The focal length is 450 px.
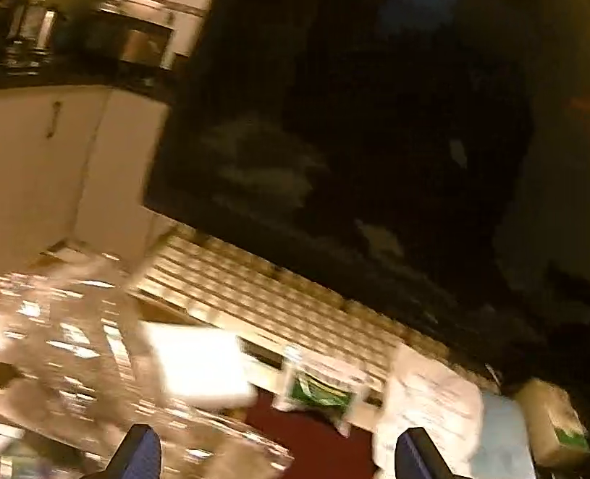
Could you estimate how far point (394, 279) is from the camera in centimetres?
49.8

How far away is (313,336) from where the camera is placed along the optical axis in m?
0.43

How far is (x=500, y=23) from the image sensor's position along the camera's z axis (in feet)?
1.23

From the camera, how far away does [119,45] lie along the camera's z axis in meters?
1.54

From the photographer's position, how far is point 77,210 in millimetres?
1781

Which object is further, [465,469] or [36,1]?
[36,1]

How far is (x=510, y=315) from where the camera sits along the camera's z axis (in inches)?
19.60

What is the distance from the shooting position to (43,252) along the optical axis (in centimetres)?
161.0

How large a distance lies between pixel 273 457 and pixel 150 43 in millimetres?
1734

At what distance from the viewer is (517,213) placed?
45.4 centimetres

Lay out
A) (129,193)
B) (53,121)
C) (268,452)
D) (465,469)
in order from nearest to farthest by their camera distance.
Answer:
(268,452), (465,469), (53,121), (129,193)

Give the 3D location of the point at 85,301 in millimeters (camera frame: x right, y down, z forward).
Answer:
(-122, 32, 238)

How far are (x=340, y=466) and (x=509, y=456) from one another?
0.698 ft

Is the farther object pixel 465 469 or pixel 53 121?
pixel 53 121

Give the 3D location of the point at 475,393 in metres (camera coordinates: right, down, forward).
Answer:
(0.196, 0.158, 0.430)

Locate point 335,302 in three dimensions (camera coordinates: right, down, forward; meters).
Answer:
(0.045, 0.069, 0.492)

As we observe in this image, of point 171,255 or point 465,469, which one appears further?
point 171,255

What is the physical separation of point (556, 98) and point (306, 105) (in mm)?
262

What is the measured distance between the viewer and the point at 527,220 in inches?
17.93

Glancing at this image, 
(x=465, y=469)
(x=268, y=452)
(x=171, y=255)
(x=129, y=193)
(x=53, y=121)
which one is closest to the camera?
(x=268, y=452)

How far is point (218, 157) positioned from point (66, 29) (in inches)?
67.38

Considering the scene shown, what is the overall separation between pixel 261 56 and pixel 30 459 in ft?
1.29

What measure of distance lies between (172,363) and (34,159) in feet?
4.39
